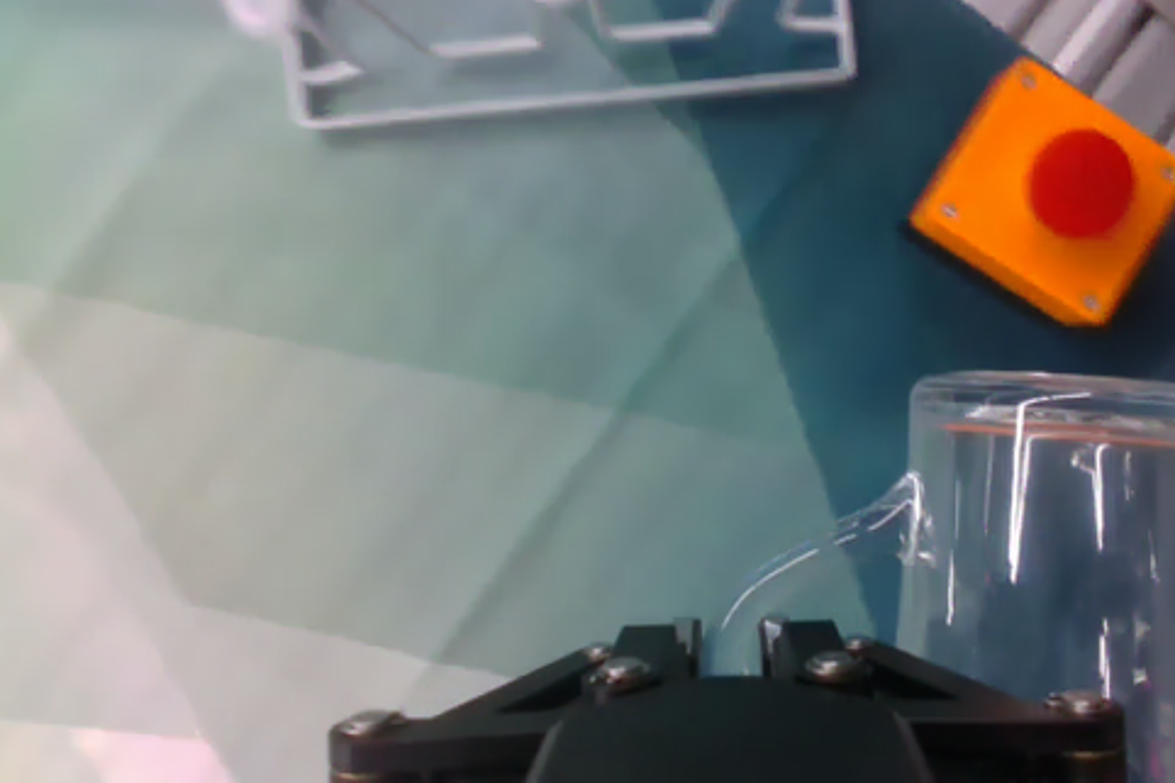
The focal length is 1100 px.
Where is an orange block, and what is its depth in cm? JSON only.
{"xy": [1049, 191], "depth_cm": 44.1}
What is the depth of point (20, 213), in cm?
48.7
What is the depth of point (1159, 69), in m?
0.50
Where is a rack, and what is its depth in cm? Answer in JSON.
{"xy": [547, 15], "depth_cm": 49.5}
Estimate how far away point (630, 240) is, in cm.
49.5
